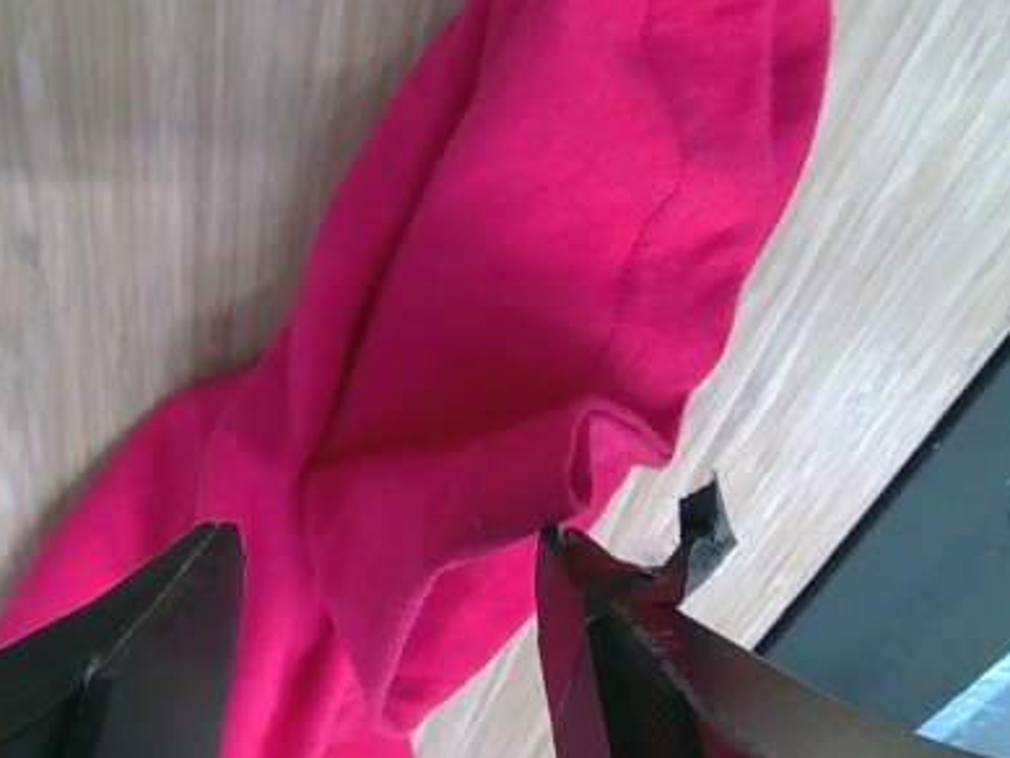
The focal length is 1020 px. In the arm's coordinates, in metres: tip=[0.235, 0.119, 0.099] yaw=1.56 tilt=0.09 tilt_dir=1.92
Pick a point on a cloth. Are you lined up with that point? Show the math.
Cloth: pixel (554, 211)
Going straight down, the gripper lands at: (364, 283)
Offset right in the image ≈ 0.034 m
Offset up in the image ≈ 0.016 m
Image right, in the arm's axes = (cos(yaw), sin(yaw)) = (cos(1.56), sin(1.56)) = (0.011, 1.000)
Image up, in the arm's axes = (-sin(yaw), cos(yaw)) = (-1.000, 0.011)
Move = offset right · image right + offset up · image up = 0.034 · (0.011, 1.000) + 0.016 · (-1.000, 0.011) = (-0.016, 0.034) m
New position = tip + move = (0.235, 0.119) + (-0.016, 0.034) = (0.219, 0.153) m
Distance to move = √((-0.016)² + 0.034²) = 0.038 m
Lined up (within 0.02 m)? 0.038 ≥ 0.02, so no
